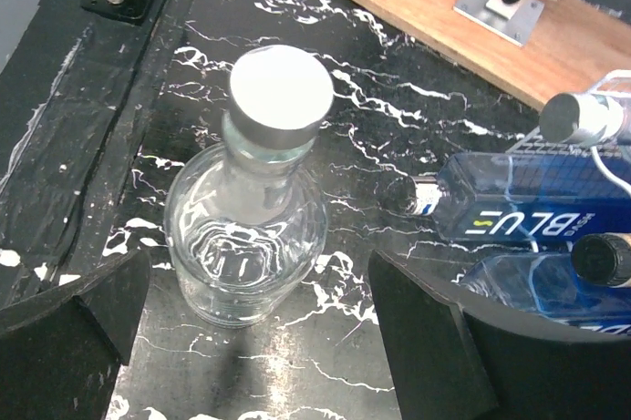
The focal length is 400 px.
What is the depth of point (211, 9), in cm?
46.1
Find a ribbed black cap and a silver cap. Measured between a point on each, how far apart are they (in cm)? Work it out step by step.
Ribbed black cap: pixel (603, 253), depth ≈ 21.0 cm
Silver cap: pixel (281, 83), depth ≈ 12.4 cm
Gap in the image plane ≈ 18.8 cm
Depth gap = 21.0 − 12.4 = 8.6 cm
Straight-line distance = √(gap in the image plane² + depth gap²) = √(18.8² + 8.6²) = 20.7 cm
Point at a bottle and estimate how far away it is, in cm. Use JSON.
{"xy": [245, 217], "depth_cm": 18.3}
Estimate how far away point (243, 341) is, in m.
0.320
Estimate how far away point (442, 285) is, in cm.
10.3
